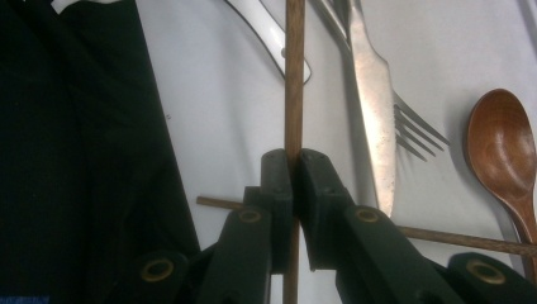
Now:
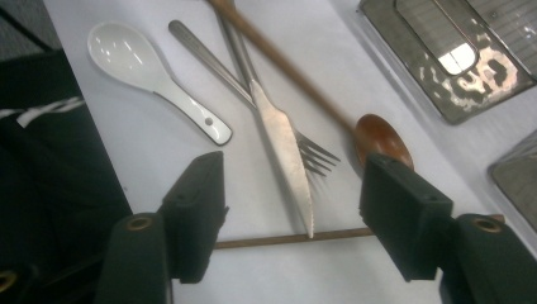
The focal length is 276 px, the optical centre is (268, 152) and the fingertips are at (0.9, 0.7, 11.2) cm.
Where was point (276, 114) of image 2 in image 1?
[375, 62]
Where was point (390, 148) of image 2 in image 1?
[518, 149]
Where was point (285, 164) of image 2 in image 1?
[372, 131]
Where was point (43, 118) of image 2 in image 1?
[81, 6]
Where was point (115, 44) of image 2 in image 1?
out of view
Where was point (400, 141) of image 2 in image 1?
[533, 141]
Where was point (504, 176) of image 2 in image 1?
out of view
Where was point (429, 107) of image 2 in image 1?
out of view
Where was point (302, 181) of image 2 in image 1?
[389, 159]
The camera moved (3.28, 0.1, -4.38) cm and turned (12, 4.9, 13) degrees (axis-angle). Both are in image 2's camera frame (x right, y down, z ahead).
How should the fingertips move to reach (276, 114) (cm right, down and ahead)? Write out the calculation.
In image 1: (375, 62)
Lens distortion: small
Without the rotation = (375, 62) rotated by (-12, -4.9, -13) degrees = (329, 106)
Parallax in x = 329 − 276 = 53 px
Pixels from centre = 329 − 268 = 61 px
Depth = (focal length × move right − pixels from centre × move ahead) / parallax = (276 × 3.28 − 61 × (-4.38)) / 53 = (905.28 − (-267.18)) / 53 = 1172.46 / 53 = 22.1 cm
Right of the camera = (x − centre x) × depth / focal length = (276 − 268) × 22.1 / 276 = 0.6 cm
Down from the camera = (y − centre y) × depth / focal length = (114 − 152) × 22.1 / 276 = -3.0 cm
From the fingertips = (right, down, depth) − fingertips = (0.6, -3.0, 22.1) − (0.9, 0.7, 11.2) = (-0.3, -3.7, 10.9) cm
Between the fingers? no
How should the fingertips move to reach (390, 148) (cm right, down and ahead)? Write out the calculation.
In image 1: (518, 149)
Lens distortion: small
Without the rotation = (518, 149) rotated by (-12, -4.9, -13) degrees = (478, 155)
Parallax in x = 478 − 390 = 88 px
Pixels from centre = 478 − 268 = 210 px
Depth = (focal length × move right − pixels from centre × move ahead) / parallax = (276 × 3.28 − 210 × (-4.38)) / 88 = (905.28 − (-919.8)) / 88 = 1825.08 / 88 = 20.7 cm
Right of the camera = (x − centre x) × depth / focal length = (390 − 268) × 20.7 / 276 = 9.2 cm
Down from the camera = (y − centre y) × depth / focal length = (148 − 152) × 20.7 / 276 = -0.3 cm
From the fingertips = (right, down, depth) − fingertips = (9.2, -0.3, 20.7) − (0.9, 0.7, 11.2) = (8.3, -1.0, 9.5) cm
Between the fingers? no
